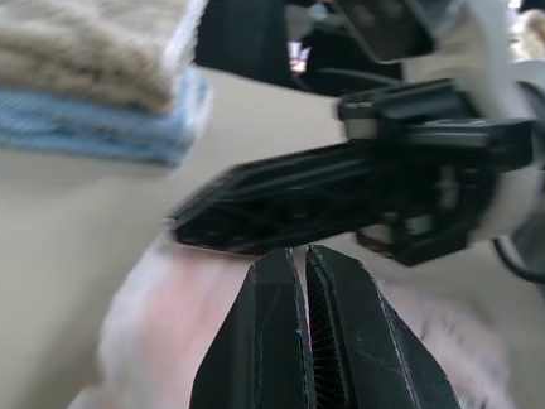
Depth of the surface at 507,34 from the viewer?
Approx. 6.5 inches.
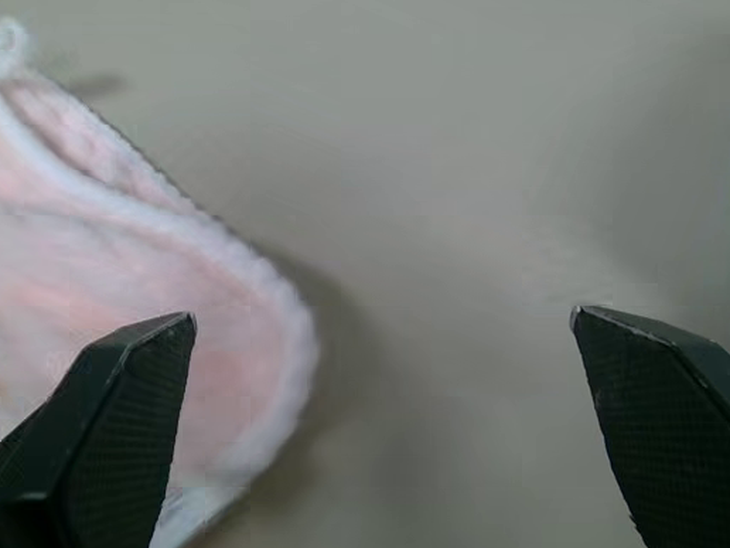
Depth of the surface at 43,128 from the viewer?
Approx. 9.2 inches.
